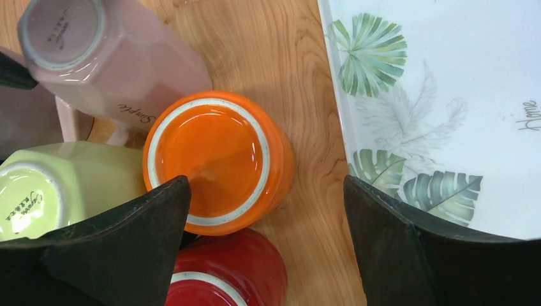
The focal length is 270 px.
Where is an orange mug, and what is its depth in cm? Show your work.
Pixel: (217, 141)
Opposite edges: (167, 109), (265, 214)
Size in pixels = sqrt((265 - 167)^2 + (214 - 109)^2) = 144 px
True size ≈ 8.1 cm
Depth = focal length * true size / size in pixels = 270 * 8.1 / 144 = 15.2 cm
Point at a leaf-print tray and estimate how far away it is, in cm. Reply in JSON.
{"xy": [434, 60], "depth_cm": 21.4}
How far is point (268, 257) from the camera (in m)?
0.198
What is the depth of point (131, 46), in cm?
14.6
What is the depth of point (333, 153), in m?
0.224
